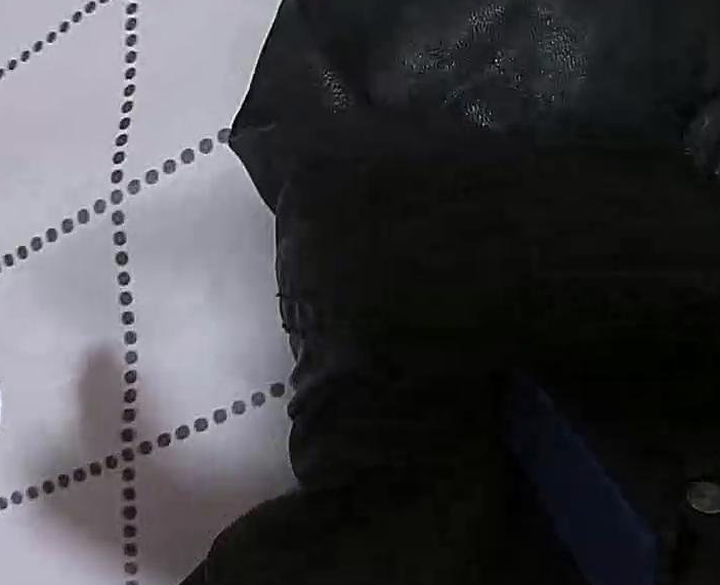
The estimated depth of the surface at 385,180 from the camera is 0.112 meters.
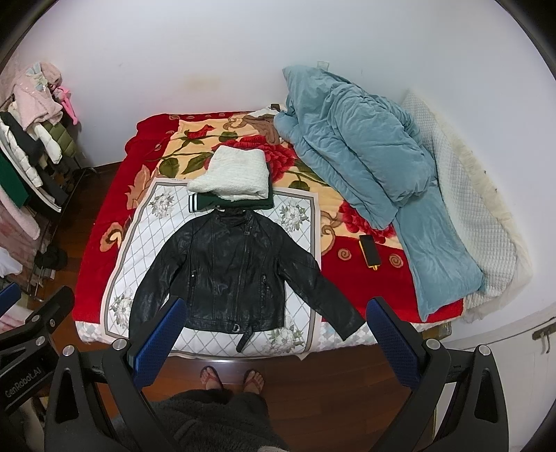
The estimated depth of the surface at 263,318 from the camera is 0.678 meters.
